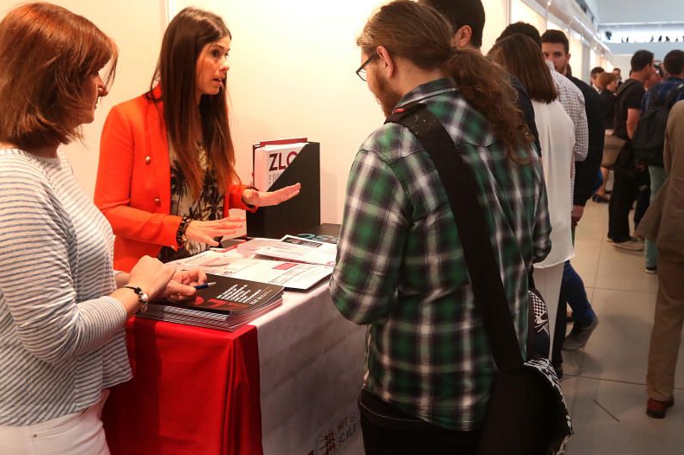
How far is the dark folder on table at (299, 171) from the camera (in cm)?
257.0
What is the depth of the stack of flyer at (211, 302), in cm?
131.0
